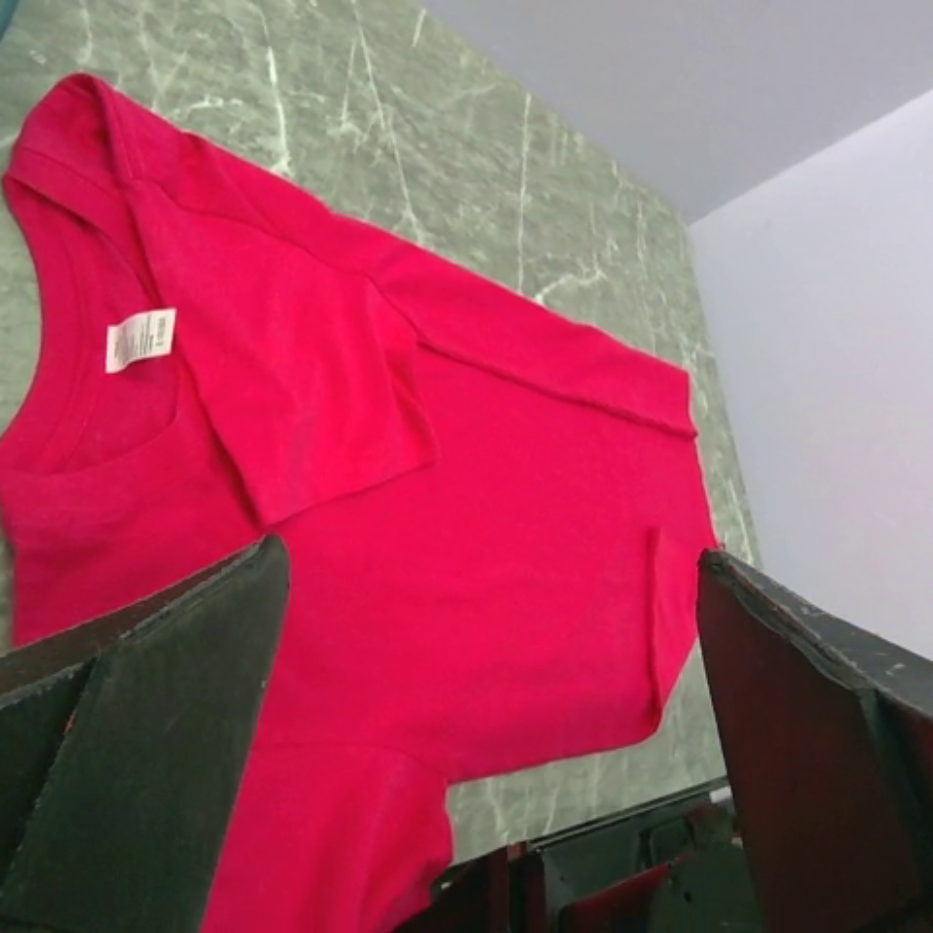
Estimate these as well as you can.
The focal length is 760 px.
Before grasping the t-shirt located at column 473, row 471, does the gripper need to go left? (Y/N)
Y.
Tell me whether the jaws would still fall short of the t-shirt located at column 473, row 471 once pushed 490 mm along their axis. (Y/N)
N.
